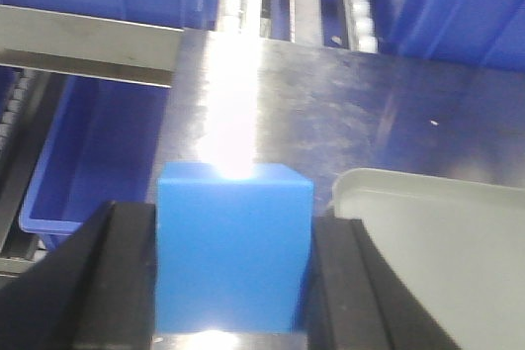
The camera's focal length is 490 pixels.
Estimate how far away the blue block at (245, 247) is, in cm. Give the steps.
True span ≈ 3.3 cm
Edge pixels: (158, 246), (308, 249)
Span in the image = √((308 − 158)² + (249 − 246)²) = 150 px
Depth = focal length × true span ÷ span in the image = 490 × 3.3 ÷ 150 = 10.8 cm
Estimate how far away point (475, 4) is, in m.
0.495
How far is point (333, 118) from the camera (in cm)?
46.3
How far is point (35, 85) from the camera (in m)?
1.205
